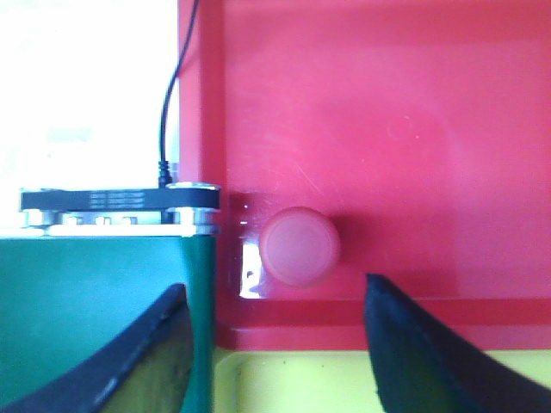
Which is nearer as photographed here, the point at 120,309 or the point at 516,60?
the point at 120,309

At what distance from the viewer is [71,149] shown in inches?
11.26

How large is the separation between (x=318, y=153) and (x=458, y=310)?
4.94 inches

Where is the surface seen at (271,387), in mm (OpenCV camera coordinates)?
(-1, 118, 263)

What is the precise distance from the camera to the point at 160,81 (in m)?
0.288

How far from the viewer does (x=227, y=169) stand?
27.7 centimetres

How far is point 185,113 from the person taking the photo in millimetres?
254

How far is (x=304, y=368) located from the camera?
263mm

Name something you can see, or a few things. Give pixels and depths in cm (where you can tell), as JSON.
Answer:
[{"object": "black cable", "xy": [164, 126]}, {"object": "red button", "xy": [299, 246], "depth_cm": 19.4}, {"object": "red tray", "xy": [413, 130], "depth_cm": 27.3}, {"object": "yellow tray", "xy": [293, 382], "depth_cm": 26.3}]

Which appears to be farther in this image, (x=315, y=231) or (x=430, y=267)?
(x=430, y=267)

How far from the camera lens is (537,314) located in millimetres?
241

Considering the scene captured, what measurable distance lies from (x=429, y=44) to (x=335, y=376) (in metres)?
0.219

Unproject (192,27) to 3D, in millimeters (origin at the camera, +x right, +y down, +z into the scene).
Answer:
(-49, -101, 257)

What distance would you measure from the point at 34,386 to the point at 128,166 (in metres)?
0.138

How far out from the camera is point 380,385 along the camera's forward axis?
104 millimetres

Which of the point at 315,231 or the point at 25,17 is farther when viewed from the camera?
the point at 25,17

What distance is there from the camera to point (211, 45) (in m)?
0.270

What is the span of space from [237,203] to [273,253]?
0.282 ft
